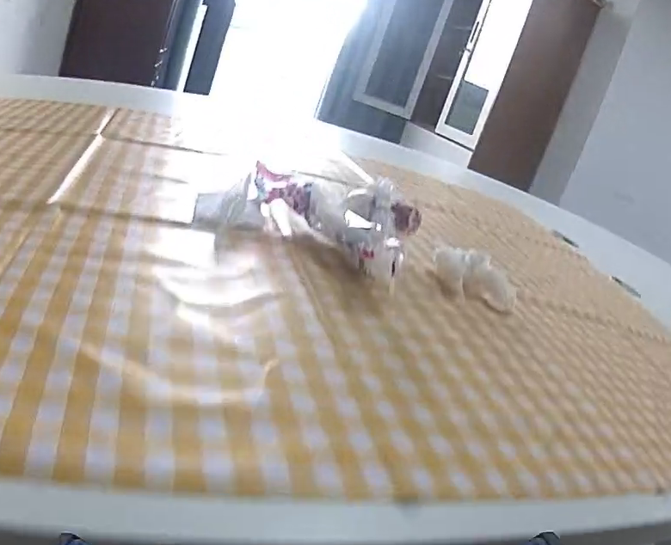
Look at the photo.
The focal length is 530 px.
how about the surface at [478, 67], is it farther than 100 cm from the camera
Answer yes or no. Yes
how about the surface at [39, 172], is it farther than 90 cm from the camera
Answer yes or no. No
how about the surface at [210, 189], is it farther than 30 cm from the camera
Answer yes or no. Yes
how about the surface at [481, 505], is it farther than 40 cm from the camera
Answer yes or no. No
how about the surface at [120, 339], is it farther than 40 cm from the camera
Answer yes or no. No
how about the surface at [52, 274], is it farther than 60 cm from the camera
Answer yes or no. No
